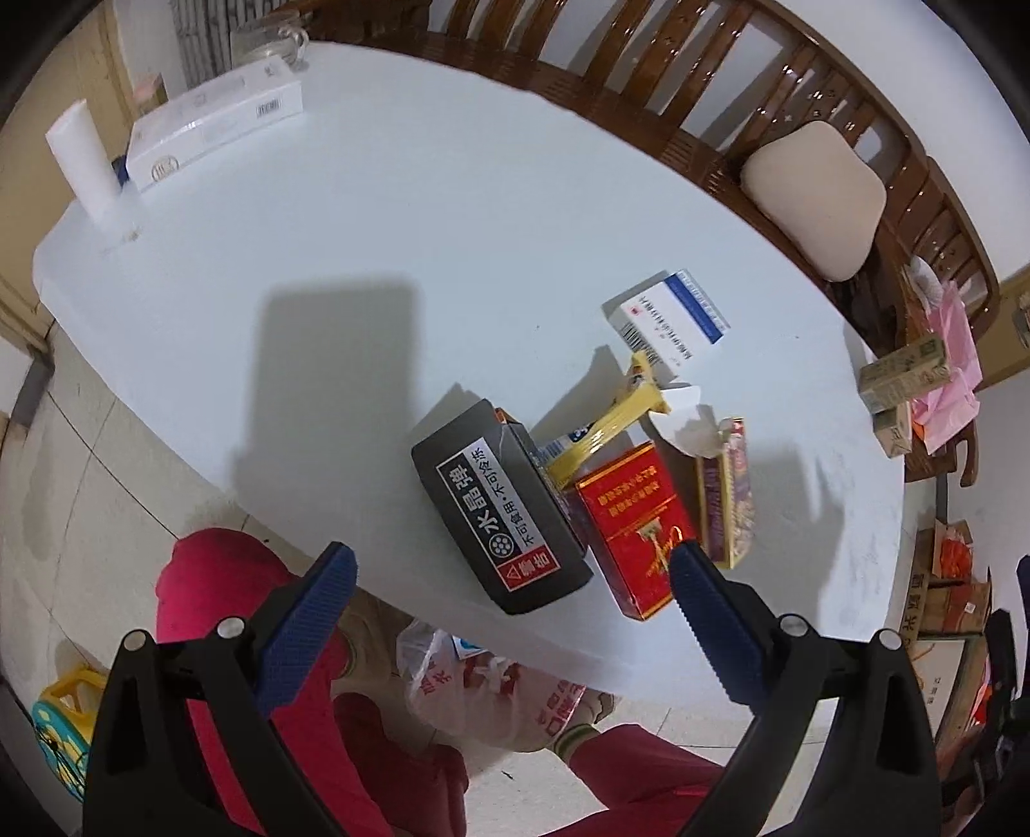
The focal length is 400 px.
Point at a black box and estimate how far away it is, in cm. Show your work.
Position in the image: (499, 525)
Edges: (452, 419), (556, 600)
Apparent size = √((556 - 452)² + (600 - 419)²) = 209 px
Physical size ≈ 9.7 cm
Depth = focal length × physical size / apparent size = 400 × 9.7 / 209 = 18.6 cm
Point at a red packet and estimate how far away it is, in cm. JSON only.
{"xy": [635, 515], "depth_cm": 20.3}
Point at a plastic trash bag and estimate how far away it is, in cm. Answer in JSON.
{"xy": [496, 695], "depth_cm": 55.9}
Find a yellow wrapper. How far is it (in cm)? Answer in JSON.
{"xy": [609, 427], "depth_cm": 19.4}
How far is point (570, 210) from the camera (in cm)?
28.4
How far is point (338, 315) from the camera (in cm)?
21.7
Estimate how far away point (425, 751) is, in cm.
56.3
